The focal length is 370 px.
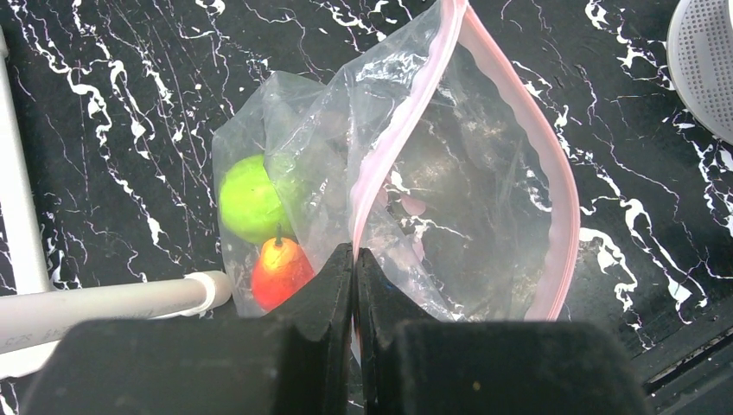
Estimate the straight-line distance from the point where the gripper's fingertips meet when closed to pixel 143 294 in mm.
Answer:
171

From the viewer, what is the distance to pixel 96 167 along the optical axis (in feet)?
1.305

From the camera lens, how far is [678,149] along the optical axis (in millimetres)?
323

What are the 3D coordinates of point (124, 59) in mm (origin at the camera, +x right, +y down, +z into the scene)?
(-259, -167, 406)

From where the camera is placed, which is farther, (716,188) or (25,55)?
(25,55)

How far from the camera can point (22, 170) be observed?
39.0cm

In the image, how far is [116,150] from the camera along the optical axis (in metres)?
0.397

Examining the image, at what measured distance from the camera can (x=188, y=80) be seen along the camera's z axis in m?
0.393

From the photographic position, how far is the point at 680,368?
308mm

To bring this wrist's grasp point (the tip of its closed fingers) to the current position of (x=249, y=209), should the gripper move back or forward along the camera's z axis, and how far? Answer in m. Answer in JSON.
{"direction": "forward", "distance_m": 0.157}

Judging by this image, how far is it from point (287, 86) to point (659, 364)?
0.418 m

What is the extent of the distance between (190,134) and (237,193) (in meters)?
0.125

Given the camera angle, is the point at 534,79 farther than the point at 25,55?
No

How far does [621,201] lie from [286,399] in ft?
1.224

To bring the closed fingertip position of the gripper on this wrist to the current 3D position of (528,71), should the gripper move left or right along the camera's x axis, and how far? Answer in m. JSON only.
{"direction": "right", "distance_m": 0.160}

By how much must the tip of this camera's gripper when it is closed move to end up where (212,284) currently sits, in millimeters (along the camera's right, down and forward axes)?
(-124, 46, 170)

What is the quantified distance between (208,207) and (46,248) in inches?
7.51

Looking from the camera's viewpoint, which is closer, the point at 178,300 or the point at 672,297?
the point at 178,300

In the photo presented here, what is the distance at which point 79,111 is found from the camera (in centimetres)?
40.8

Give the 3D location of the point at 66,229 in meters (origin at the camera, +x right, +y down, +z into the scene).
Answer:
(-0.315, 0.020, 0.396)

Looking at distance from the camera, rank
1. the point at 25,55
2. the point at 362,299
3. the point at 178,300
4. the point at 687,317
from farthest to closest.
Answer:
the point at 25,55 → the point at 687,317 → the point at 178,300 → the point at 362,299

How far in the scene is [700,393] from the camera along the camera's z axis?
12.01 inches

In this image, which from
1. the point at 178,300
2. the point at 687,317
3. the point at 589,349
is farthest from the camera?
the point at 687,317

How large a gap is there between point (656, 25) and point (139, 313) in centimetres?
48.2

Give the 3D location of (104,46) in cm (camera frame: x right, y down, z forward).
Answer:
(-28.5, -18.4, 41.1)

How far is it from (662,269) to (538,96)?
0.604 ft

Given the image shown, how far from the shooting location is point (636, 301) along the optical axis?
316 millimetres
